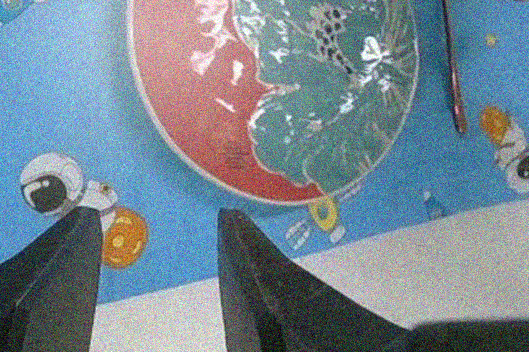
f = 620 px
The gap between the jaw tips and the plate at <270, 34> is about two hundred eighty-two millimetres.
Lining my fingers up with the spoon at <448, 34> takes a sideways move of two hundred thirteen millimetres to the right.
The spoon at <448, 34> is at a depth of four hundred seventy-three millimetres.
